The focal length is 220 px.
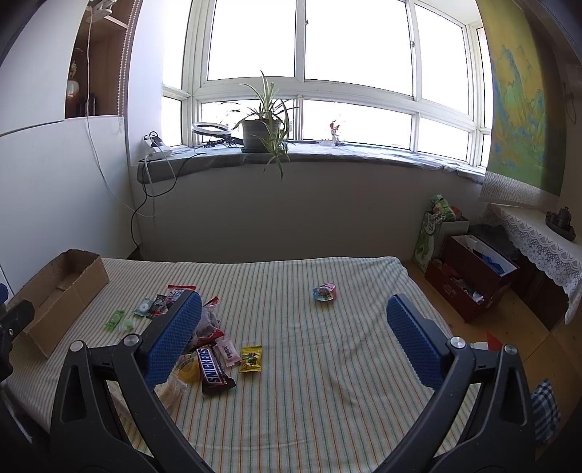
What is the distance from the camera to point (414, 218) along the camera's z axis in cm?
83.0

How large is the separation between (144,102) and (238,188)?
0.59 metres

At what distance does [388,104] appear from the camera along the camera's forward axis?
1308 millimetres

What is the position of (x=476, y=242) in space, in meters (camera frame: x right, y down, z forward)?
(0.738, 0.050, 0.674)

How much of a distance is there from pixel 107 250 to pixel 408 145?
189.5 centimetres

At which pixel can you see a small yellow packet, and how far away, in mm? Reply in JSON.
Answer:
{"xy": [250, 359], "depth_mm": 242}

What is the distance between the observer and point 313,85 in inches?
48.98

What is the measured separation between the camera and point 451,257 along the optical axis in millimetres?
702

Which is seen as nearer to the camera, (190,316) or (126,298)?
(190,316)

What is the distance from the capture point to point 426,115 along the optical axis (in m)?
1.33

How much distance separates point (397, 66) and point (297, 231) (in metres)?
1.51

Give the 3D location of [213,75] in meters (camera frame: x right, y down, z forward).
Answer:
(-0.526, -1.033, 1.170)

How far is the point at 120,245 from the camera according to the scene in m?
0.64

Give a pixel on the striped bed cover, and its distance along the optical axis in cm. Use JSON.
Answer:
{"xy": [327, 400], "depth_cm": 19.6}

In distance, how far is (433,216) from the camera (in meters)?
0.77

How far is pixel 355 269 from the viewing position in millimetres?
432

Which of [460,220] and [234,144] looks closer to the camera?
[460,220]

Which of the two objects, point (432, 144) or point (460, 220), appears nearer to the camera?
point (460, 220)

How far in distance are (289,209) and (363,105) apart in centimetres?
108.8
